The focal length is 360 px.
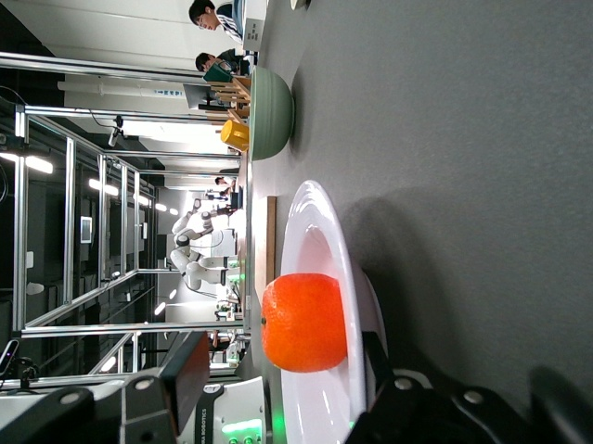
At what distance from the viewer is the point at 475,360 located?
12.2cm

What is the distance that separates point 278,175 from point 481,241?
1.728 ft

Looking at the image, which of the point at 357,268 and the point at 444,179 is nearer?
the point at 444,179

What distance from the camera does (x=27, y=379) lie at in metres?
1.247

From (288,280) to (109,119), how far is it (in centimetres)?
203.9

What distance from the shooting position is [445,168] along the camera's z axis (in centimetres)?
14.3

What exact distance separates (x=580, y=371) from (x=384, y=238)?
0.116 meters

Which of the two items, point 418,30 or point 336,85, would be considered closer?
point 418,30

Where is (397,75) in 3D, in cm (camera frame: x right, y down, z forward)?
(5.3, -7.7, 18.8)

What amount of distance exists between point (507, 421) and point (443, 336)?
50 millimetres

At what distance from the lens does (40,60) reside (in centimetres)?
125.5

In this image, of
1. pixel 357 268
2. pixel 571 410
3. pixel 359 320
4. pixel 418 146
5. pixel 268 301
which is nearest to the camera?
pixel 571 410

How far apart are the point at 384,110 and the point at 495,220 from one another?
0.354ft

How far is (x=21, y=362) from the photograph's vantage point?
1.248 m

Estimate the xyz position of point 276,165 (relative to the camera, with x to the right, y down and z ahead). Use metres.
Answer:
(-0.038, -0.107, 0.679)

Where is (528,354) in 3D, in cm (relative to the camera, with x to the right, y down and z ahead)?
(6.6, 3.8, 10.0)

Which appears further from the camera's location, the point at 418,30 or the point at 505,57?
the point at 418,30

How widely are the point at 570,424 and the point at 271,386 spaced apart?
66.9cm

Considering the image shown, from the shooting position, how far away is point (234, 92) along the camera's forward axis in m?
1.052

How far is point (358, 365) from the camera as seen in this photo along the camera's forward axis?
0.131 meters

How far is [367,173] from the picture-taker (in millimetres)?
226

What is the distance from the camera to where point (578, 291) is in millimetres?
87

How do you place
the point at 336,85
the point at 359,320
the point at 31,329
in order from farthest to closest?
the point at 31,329 → the point at 336,85 → the point at 359,320
